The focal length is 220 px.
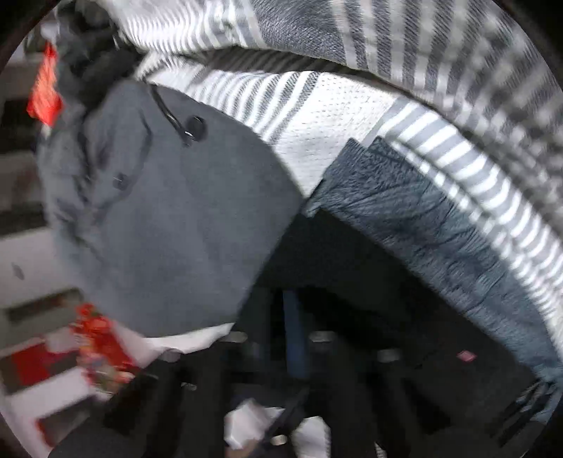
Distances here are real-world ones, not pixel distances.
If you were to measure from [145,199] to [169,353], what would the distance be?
0.630ft

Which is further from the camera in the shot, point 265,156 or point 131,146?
point 131,146

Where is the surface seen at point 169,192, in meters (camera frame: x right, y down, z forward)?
(-0.104, -0.048, 0.189)

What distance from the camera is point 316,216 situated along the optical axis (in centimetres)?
13.9

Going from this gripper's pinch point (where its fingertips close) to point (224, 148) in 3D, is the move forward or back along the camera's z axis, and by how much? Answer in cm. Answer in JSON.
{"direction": "forward", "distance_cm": 3.3}

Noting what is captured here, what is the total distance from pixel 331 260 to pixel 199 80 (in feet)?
0.751

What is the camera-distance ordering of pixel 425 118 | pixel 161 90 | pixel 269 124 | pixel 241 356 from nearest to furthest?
1. pixel 241 356
2. pixel 425 118
3. pixel 269 124
4. pixel 161 90

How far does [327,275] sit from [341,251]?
0.018m

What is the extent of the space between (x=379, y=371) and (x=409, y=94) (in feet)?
0.514

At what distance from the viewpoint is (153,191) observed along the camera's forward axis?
200 millimetres

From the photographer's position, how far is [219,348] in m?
0.076

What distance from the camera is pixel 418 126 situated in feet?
0.341

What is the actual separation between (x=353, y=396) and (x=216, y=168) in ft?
0.567

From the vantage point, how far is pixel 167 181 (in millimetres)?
191

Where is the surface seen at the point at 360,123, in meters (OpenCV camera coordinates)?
(0.054, -0.077, 0.119)

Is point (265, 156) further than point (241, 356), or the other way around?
point (265, 156)

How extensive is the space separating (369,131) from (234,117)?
11.1 centimetres

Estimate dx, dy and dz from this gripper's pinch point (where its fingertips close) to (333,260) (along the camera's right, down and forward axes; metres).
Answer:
(0.035, -0.025, 0.007)

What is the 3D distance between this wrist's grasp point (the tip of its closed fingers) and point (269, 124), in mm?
125

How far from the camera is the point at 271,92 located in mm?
143

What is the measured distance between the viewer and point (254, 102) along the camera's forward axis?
5.95 inches

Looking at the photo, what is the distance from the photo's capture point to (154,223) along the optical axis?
201 millimetres

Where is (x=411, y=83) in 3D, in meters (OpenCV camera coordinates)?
(0.081, -0.096, 0.086)

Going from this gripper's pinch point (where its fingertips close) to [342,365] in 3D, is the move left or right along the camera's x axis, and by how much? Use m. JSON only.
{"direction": "right", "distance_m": 0.022}

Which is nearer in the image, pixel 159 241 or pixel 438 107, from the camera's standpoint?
pixel 438 107

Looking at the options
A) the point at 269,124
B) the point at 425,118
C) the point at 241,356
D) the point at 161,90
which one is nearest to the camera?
the point at 241,356

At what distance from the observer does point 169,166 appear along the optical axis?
0.190 meters
